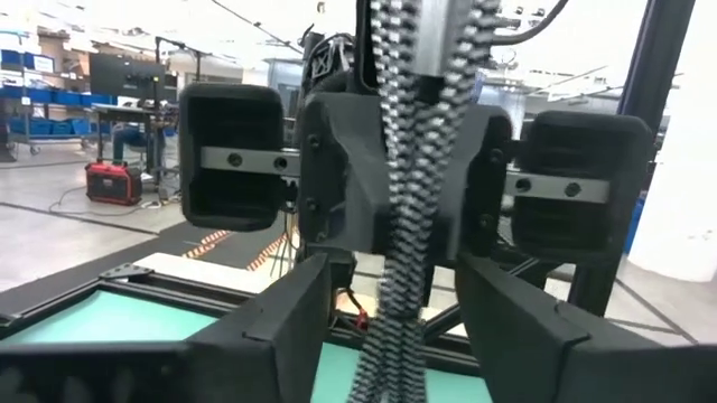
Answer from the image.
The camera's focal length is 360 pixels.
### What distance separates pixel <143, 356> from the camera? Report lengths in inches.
Around 1.4 in.

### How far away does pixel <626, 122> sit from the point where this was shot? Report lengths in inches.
That's 5.7 in.

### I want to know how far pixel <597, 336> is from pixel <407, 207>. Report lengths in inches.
2.2 in

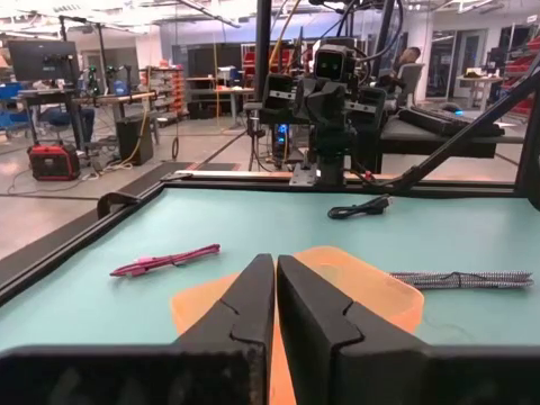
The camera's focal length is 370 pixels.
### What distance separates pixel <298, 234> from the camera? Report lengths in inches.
Around 26.3 in.

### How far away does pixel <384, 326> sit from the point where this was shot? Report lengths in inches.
That's 2.6 in.

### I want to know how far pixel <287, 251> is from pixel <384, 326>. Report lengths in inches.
21.2 in

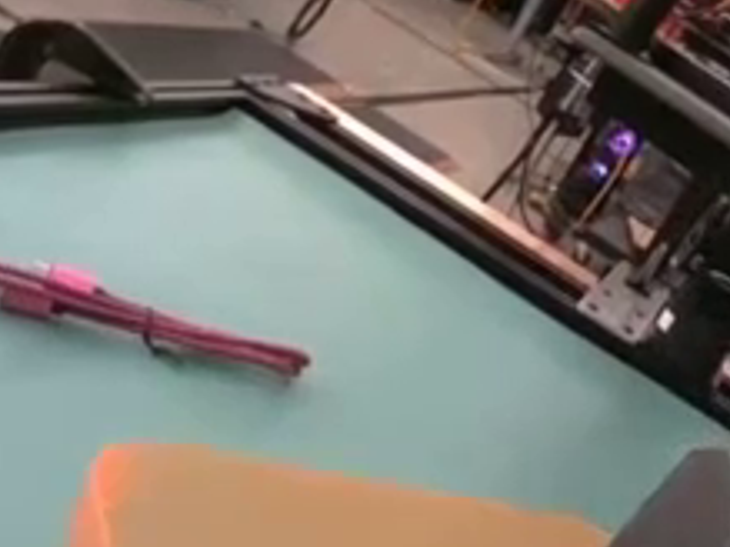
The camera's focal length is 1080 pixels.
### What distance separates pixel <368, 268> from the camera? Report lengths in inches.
Around 31.6 in.

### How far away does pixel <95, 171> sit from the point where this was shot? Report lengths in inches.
That's 28.0 in.

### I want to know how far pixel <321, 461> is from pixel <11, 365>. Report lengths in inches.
5.5 in

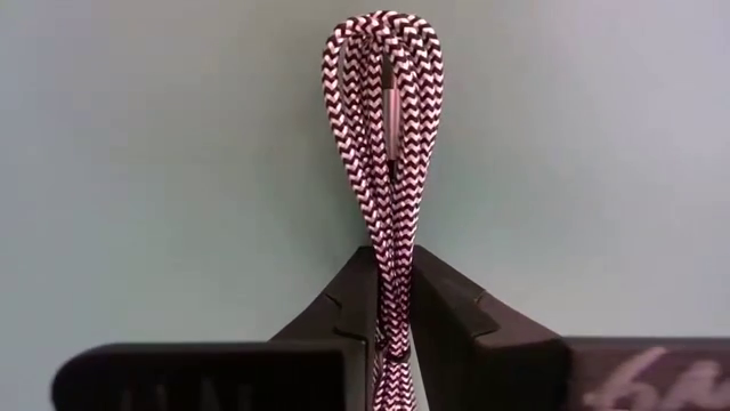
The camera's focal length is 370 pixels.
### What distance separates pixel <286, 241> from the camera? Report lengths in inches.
Around 4.6 in.

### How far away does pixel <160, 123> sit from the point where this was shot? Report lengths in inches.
That's 4.4 in.

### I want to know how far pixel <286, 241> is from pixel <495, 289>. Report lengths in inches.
2.7 in

